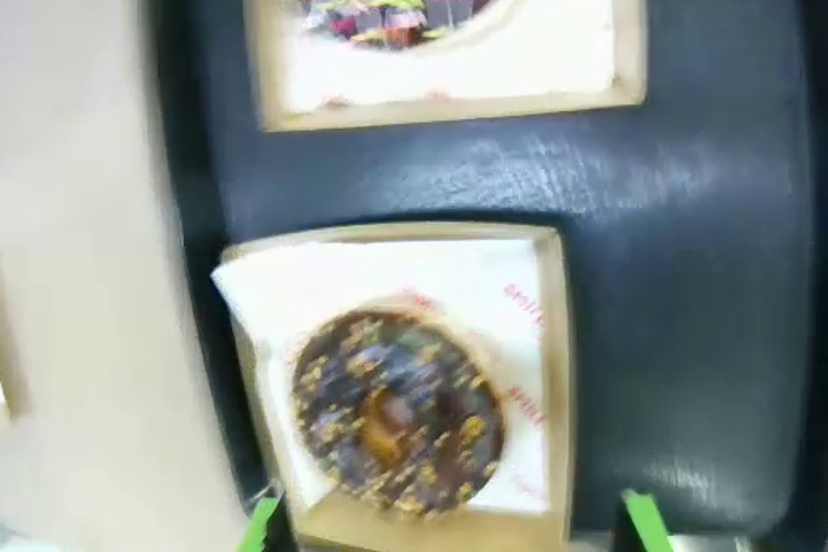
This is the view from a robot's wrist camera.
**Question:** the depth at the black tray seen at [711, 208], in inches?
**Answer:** 7.8 inches

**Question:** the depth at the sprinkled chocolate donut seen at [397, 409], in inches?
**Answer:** 9.1 inches

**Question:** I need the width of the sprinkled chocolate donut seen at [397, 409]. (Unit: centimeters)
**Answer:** 9.1 centimeters

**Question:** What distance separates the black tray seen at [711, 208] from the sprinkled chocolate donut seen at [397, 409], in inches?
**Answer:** 5.7 inches

